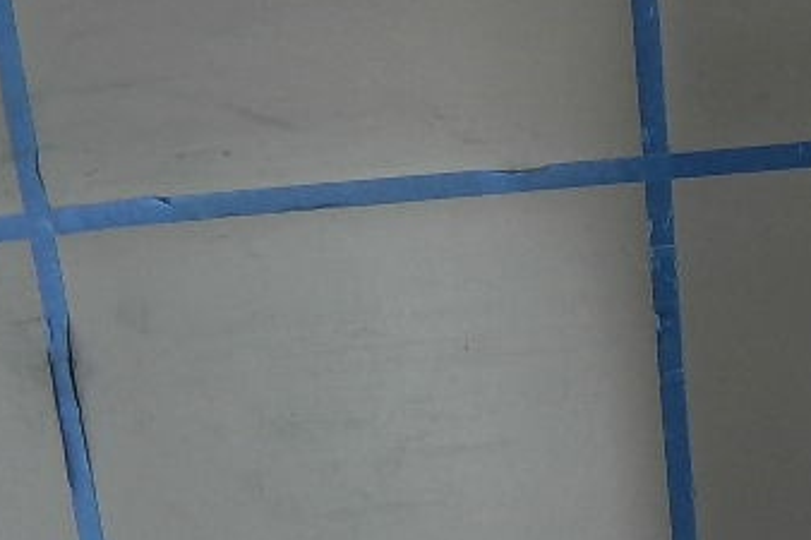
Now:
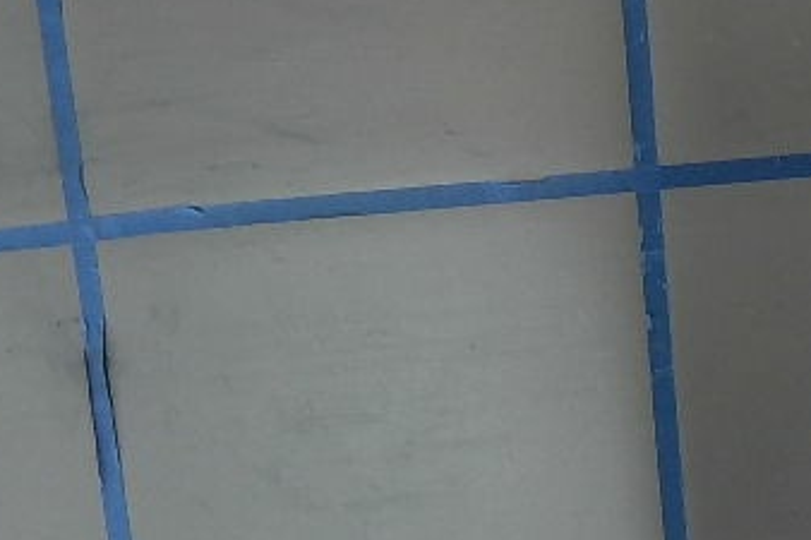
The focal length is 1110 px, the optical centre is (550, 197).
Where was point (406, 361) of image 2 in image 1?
[395, 363]
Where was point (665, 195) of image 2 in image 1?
[677, 185]
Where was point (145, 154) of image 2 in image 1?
[106, 141]
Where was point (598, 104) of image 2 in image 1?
[603, 85]
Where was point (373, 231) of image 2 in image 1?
[357, 224]
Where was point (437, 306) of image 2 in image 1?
[428, 304]
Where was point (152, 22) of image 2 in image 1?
out of view
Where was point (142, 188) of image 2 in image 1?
[104, 178]
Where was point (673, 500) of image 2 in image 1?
[682, 509]
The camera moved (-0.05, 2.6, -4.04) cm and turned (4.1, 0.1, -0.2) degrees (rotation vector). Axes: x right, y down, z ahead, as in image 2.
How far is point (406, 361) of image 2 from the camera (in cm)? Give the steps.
Match in image 1: (395, 363)
Lens distortion: small
Without the rotation = (395, 363) rotated by (-4.1, -0.1, 0.2) degrees = (390, 445)
Shift in y = 445 − 361 = 84 px
Pixels from centre = 445 − 197 = 248 px
Depth = (focal length × move down − pixels from centre × move ahead) ÷ shift = (1110 × 2.6 − 248 × (-4.04)) ÷ 84 = (2886 − (-1001.92)) ÷ 84 = 3887.92 ÷ 84 = 46.3 cm
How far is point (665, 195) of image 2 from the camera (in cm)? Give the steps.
Match in image 1: (677, 185)
Lens distortion: small
Without the rotation = (677, 185) rotated by (-4.1, -0.1, 0.2) degrees = (675, 265)
Shift in y = 265 − 195 = 70 px
Pixels from centre = 265 − 197 = 68 px
Depth = (focal length × move down − pixels from centre × move ahead) ÷ shift = (1110 × 2.6 − 68 × (-4.04)) ÷ 70 = (2886 − (-274.72)) ÷ 70 = 3160.72 ÷ 70 = 45.2 cm
